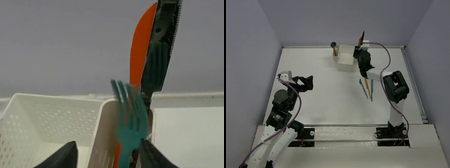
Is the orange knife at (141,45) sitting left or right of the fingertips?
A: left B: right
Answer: B: right
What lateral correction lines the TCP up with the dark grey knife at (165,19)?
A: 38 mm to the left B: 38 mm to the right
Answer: B: 38 mm to the right
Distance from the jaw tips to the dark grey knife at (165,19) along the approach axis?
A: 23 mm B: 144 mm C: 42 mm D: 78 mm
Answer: D: 78 mm
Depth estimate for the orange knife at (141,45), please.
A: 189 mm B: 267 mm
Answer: A: 189 mm
